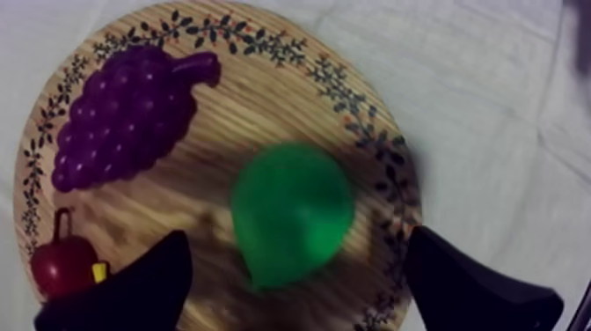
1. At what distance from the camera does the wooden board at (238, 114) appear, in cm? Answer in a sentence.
The wooden board at (238, 114) appears at a camera distance of 21.8 cm.
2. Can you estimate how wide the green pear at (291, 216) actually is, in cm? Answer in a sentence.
From the image, the width of the green pear at (291, 216) is estimated at 6.6 cm.
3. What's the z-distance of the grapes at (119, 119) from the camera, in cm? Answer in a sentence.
The camera is separated from the grapes at (119, 119) by 17.1 cm.
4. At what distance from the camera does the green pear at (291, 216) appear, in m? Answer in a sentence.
The green pear at (291, 216) appears at a camera distance of 0.158 m.
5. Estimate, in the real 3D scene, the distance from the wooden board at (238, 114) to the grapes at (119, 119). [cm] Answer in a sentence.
The wooden board at (238, 114) and the grapes at (119, 119) sit about 7.8 cm from each other.
